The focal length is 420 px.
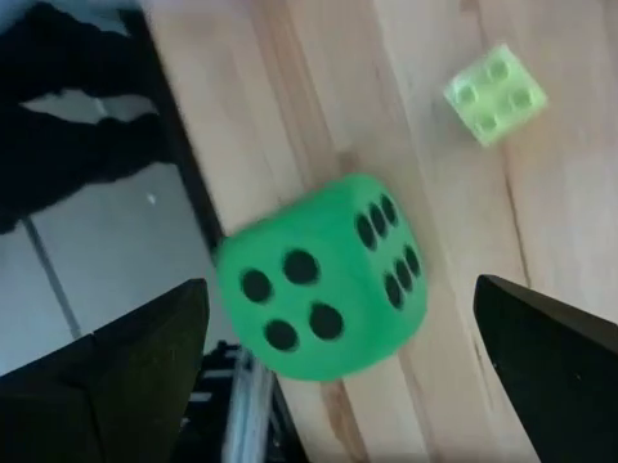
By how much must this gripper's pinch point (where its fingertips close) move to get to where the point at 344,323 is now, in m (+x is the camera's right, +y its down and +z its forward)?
(0.004, 0.021, 0.072)

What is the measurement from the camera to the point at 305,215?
18.2cm

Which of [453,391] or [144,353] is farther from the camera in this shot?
[453,391]

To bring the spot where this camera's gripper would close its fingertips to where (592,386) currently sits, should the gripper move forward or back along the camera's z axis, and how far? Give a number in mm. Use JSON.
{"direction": "back", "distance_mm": 40}

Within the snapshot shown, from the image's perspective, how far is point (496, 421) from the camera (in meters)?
0.250

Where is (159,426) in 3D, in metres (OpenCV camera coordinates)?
(-0.028, 0.037, 0.079)

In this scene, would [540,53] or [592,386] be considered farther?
[540,53]

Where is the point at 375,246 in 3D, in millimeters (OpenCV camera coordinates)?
(29, 6, 186)

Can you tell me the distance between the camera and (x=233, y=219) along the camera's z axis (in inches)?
11.44

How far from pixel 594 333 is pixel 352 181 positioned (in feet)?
0.459

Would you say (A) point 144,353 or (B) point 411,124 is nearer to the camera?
(A) point 144,353

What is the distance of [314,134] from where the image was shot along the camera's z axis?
0.246 metres

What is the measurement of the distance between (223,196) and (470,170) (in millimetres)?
160

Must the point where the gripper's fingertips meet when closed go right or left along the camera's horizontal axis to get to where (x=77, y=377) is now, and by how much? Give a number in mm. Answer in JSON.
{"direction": "left", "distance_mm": 45}

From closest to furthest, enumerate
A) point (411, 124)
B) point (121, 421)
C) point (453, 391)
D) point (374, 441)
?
1. point (121, 421)
2. point (411, 124)
3. point (453, 391)
4. point (374, 441)

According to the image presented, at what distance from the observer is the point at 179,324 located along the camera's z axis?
86 mm

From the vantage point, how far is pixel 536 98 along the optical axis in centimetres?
17.8

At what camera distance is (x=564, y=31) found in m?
0.181

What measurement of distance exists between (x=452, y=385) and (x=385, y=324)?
4.24 inches

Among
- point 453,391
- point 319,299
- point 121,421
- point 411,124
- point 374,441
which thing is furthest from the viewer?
point 374,441

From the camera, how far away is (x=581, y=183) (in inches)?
7.68

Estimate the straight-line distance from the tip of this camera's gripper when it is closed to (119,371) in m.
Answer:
0.060

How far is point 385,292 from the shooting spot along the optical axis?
7.09 inches

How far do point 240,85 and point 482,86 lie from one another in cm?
14.2

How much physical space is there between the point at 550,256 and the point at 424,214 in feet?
0.217

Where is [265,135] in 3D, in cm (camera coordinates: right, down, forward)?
(-2.7, -5.9, 26.1)
